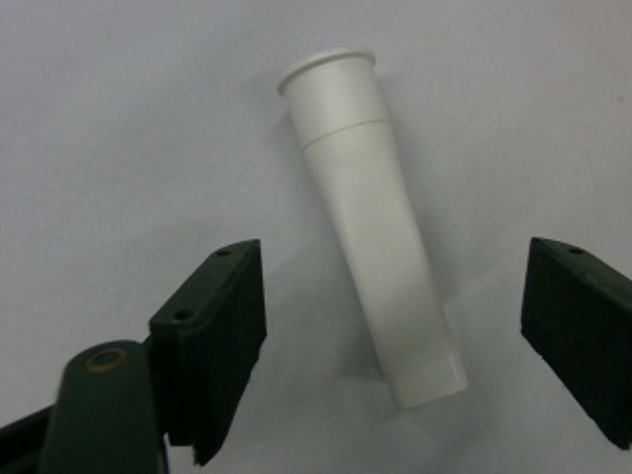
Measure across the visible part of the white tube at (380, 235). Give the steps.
Physical size ≈ 9.0 cm
Edge pixels: (320, 53), (435, 398)
Apparent size = √((435 - 320)² + (398 - 53)²) = 364 px
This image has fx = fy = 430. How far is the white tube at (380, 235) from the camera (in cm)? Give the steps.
Distance from the camera = focal length · physical size / apparent size = 430 · 9.0 / 364 = 10.6 cm
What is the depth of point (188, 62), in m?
0.13
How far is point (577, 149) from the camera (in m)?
0.13
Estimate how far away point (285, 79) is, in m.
0.11
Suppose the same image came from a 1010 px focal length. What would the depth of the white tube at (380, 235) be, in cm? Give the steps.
Distance from the camera = focal length · physical size / apparent size = 1010 · 9.0 / 364 = 25.0 cm
